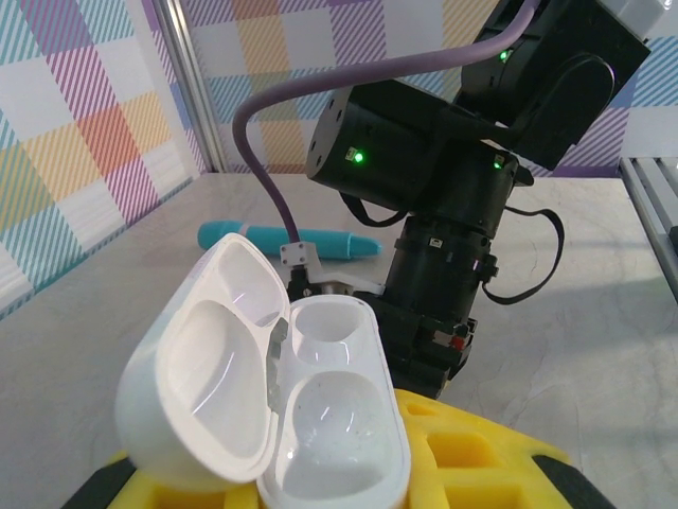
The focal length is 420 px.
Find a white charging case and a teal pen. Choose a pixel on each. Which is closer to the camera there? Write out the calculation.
White charging case: pixel (236, 397), depth ≈ 6.7 cm
Teal pen: pixel (333, 244), depth ≈ 48.7 cm
Comparison: 6.7 < 48.7
Closer: white charging case
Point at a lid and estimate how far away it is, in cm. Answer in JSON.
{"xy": [196, 405], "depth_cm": 6.0}
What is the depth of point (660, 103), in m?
0.572
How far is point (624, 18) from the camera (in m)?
0.198
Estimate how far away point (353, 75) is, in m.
0.173
